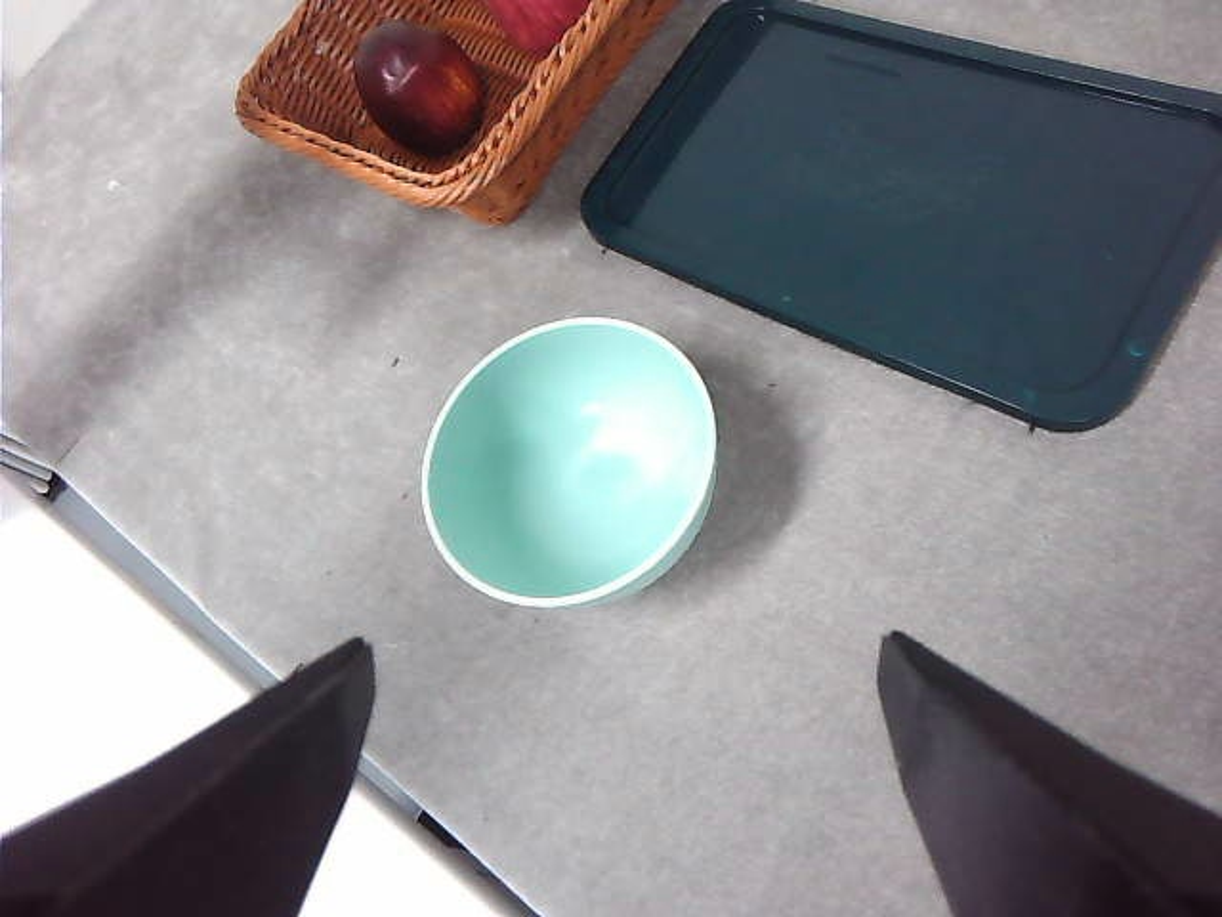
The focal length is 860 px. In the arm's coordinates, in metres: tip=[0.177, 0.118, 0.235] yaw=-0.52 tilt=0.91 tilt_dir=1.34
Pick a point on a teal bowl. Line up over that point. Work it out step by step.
Teal bowl: pixel (569, 461)
Going straight down, the gripper lands at: (833, 811)
Gap right in the image ≈ -0.099 m
Gap up in the image ≈ 0.147 m
Image right, in the arm's axes = (cos(yaw), sin(yaw)) = (cos(-0.52), sin(-0.52)) = (0.868, -0.497)
Image up, in the arm's axes = (-sin(yaw), cos(yaw)) = (0.497, 0.868)
Move = gap right × image right + gap up × image up = -0.099 × (0.868, -0.497) + 0.147 × (0.497, 0.868) = (-0.013, 0.177) m
Goal = tip + move = (0.177, 0.118) + (-0.013, 0.177) = (0.164, 0.295) m
Length of the move = √((-0.013)² + 0.177²) = 0.177 m
Lined up before the move (within 0.02 m)? 0.177 ≥ 0.02, so no
